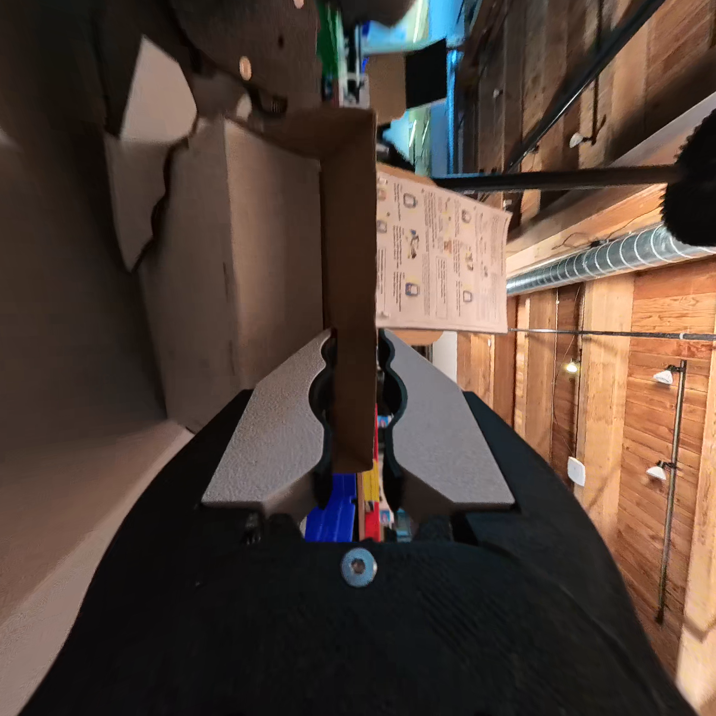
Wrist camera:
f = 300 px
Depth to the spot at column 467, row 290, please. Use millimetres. 657 millimetres.
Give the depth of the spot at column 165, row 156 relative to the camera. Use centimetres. Around 14 centimetres.
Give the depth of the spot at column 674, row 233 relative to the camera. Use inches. 40 inches or so.
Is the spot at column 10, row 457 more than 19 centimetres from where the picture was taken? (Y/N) N
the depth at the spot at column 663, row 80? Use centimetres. 262 centimetres from the camera.
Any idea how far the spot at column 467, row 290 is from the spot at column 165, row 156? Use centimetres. 61 centimetres
